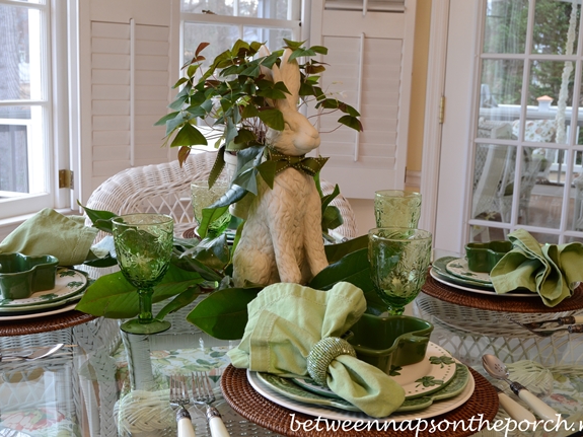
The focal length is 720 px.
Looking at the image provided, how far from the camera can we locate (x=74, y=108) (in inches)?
109

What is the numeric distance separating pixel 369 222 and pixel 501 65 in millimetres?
937

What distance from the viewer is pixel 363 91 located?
3.27 meters

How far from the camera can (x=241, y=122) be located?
123 centimetres

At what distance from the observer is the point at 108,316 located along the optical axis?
1162 mm

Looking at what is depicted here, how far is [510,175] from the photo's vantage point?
3.31m

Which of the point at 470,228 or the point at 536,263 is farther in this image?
the point at 470,228

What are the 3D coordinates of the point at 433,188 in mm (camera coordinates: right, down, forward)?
(663, -142, 3381)

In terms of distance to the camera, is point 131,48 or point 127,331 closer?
point 127,331

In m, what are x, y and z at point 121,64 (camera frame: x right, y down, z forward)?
(-0.66, -0.60, 2.79)

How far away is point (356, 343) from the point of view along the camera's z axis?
1003 mm

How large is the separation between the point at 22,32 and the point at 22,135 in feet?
1.26

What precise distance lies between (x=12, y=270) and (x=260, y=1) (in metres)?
2.31

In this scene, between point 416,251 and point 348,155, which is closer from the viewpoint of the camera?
point 416,251

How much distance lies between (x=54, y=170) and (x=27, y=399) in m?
2.04

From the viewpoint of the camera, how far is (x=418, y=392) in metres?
0.86

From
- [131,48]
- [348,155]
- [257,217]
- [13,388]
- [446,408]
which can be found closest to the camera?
[446,408]

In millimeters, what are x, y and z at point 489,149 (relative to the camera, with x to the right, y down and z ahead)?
(903, -315, 3307)

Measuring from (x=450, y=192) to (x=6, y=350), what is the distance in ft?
8.45

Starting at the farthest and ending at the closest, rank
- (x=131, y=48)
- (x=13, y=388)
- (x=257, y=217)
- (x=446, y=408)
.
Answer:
(x=131, y=48) > (x=257, y=217) > (x=13, y=388) > (x=446, y=408)

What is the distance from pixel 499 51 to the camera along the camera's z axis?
3.21 metres

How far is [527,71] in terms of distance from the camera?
3178 millimetres

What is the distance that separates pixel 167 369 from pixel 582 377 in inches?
24.2
